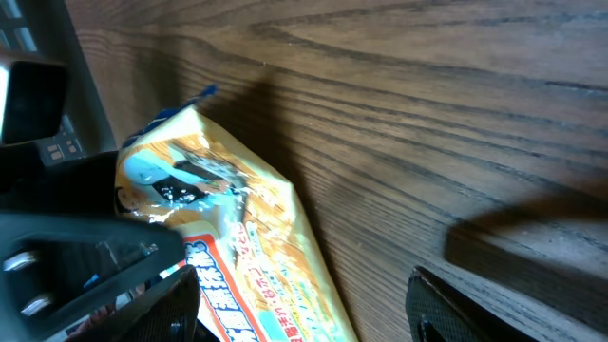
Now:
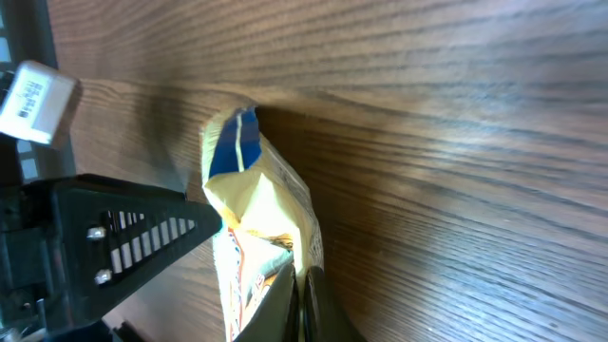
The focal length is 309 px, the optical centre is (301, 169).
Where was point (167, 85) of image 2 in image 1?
[143, 33]
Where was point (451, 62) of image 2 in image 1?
out of view
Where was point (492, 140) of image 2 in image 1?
[505, 99]
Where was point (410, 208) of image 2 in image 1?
[388, 194]
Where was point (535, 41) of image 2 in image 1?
out of view
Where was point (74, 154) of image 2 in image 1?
[103, 108]
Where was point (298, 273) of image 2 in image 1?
moved
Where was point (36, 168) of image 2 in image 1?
[70, 124]
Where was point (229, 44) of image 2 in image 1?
out of view
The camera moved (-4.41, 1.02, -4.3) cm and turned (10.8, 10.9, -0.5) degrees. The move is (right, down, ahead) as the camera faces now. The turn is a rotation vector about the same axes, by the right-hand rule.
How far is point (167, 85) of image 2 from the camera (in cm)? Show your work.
Same point in image 1: (143, 33)
Lens distortion: small
With the camera's turn undone = (143, 33) rotated by (-10.8, -10.9, 0.5) degrees = (75, 84)
Disparity in x = 75 - 167 = -92 px
Pixels from centre = 75 - 301 = -226 px
Depth = (focal length · move right - pixels from centre · move ahead) / disparity = (309 · (-4.41) - (-226) · (-4.3)) / (-92) = (-1362.69 - 971.8) / (-92) = -2334.49 / (-92) = 25.4 cm
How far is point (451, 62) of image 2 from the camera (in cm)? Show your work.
Same point in image 1: out of view, so can't triangulate
Depth ≈ 12.6 cm
